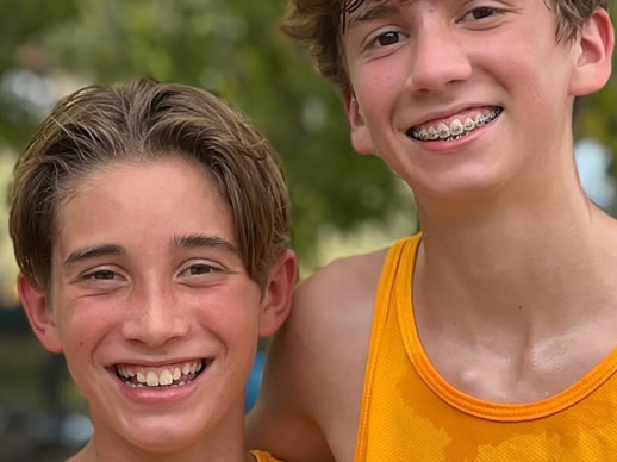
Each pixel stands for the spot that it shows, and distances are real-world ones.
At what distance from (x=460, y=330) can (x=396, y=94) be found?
35 cm

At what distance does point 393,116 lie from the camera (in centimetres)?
186

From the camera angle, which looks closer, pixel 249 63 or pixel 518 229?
pixel 518 229

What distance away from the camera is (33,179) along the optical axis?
2.05m

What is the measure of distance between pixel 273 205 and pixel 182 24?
496 cm

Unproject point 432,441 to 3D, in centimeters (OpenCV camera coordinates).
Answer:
(17, 28, 189)

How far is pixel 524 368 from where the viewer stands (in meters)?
1.87

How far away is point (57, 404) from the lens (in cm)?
626

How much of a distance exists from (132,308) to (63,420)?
13.8 feet

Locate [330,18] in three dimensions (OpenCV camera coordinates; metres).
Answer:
(0.03, -0.31, 2.02)

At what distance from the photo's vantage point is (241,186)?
6.64ft

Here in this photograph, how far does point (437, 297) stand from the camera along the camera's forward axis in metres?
1.99

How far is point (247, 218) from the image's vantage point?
2011 mm

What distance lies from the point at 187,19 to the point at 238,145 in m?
5.00

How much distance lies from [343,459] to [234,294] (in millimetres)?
297

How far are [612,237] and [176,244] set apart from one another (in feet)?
1.95

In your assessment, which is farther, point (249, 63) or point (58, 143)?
point (249, 63)

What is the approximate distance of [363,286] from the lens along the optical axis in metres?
2.11

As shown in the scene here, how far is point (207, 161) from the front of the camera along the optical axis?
2.02 m

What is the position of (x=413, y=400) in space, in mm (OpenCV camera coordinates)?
(146, 235, 1932)

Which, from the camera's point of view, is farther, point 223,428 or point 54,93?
point 54,93
